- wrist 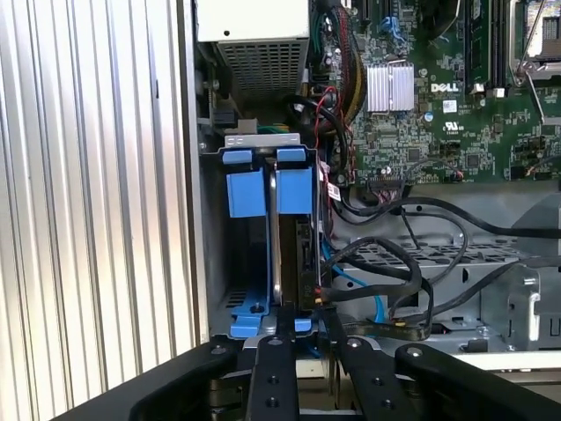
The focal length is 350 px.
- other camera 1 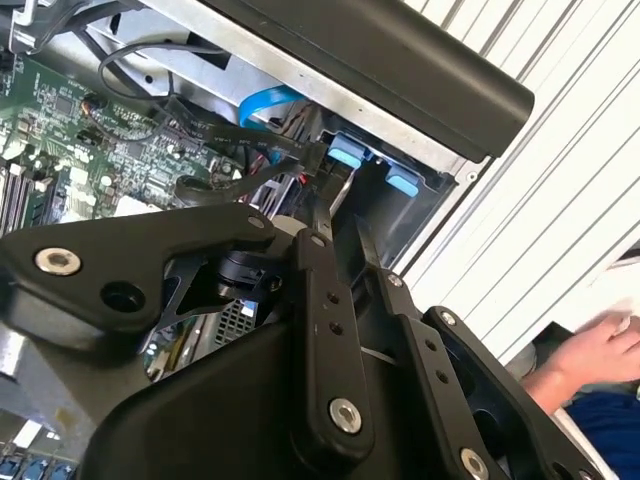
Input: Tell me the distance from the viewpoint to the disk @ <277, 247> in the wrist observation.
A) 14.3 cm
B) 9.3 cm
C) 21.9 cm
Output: C
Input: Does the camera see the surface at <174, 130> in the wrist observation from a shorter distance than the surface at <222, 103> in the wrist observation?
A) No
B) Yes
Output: A
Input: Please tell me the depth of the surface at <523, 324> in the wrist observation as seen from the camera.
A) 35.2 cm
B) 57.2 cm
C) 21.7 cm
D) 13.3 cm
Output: C
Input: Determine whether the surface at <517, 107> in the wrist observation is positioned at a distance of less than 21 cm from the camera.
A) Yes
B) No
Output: B
